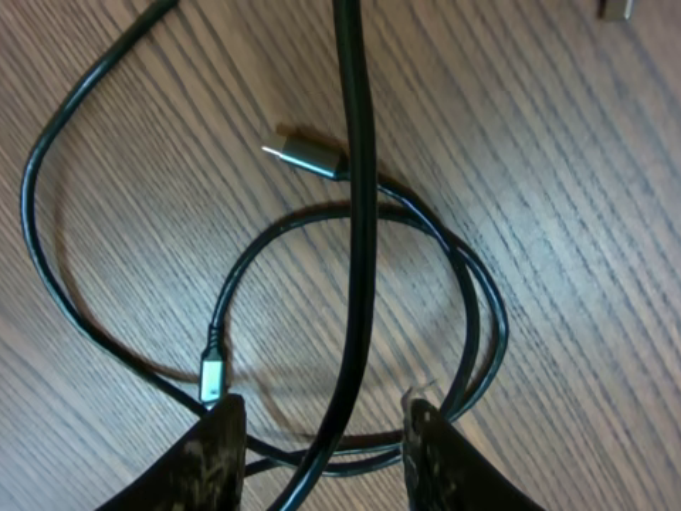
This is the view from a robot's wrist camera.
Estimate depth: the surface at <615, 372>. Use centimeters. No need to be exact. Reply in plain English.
In this image, the depth of the surface at <615, 372> is roughly 19 cm.
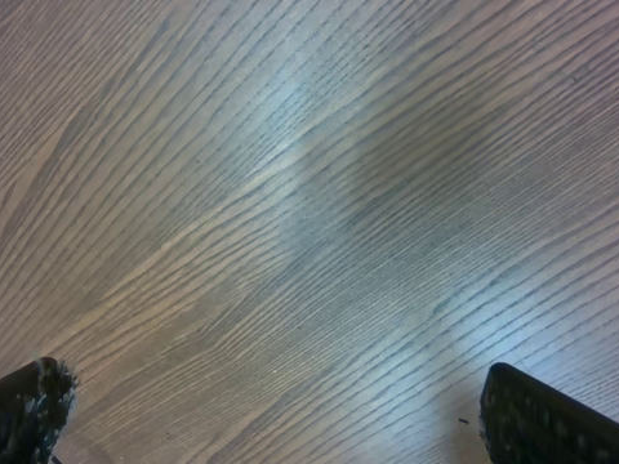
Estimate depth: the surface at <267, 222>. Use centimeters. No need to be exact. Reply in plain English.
In this image, the depth of the surface at <267, 222> is roughly 32 cm.
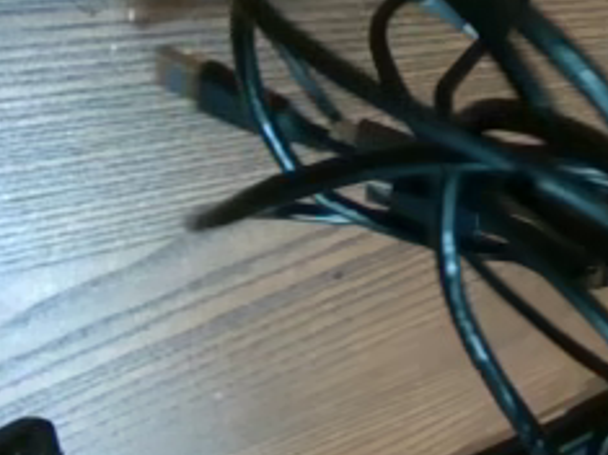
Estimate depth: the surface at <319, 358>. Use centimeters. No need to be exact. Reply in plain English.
In this image, the depth of the surface at <319, 358> is roughly 36 cm.
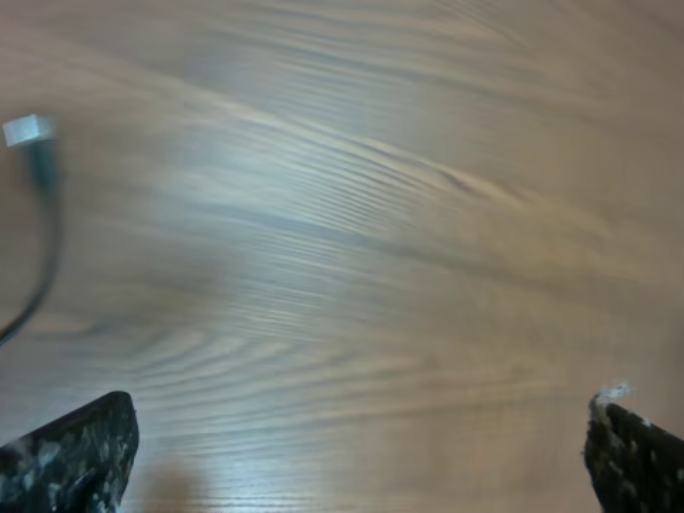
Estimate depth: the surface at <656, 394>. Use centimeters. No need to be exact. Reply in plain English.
In this image, the depth of the surface at <656, 394> is roughly 50 cm.
